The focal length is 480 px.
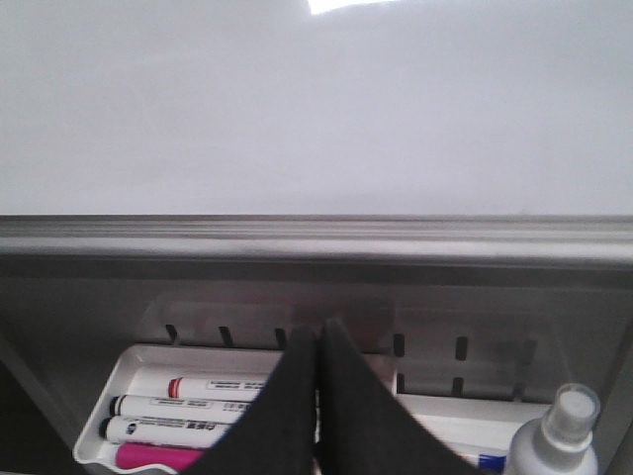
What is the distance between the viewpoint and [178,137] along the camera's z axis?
0.228m

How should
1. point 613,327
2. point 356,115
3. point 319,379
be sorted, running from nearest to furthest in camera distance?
point 319,379, point 356,115, point 613,327

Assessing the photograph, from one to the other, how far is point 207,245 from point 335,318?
11.7 centimetres

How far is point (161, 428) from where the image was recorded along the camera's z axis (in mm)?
305

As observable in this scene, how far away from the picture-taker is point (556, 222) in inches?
7.68

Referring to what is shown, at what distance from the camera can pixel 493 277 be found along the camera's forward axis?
0.207 m

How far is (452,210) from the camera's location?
204 mm

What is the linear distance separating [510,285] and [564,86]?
85 millimetres

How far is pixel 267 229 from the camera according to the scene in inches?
8.55

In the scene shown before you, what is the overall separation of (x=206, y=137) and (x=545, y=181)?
0.149 meters

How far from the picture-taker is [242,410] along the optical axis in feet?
1.018

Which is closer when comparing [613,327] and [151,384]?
[613,327]

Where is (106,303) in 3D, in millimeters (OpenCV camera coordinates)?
(-143, 51, 325)

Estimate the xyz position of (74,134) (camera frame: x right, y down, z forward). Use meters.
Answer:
(-0.120, -0.045, 0.237)

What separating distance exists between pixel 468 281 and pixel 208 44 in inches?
6.31

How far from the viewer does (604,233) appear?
190 millimetres

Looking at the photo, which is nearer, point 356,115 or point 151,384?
point 356,115
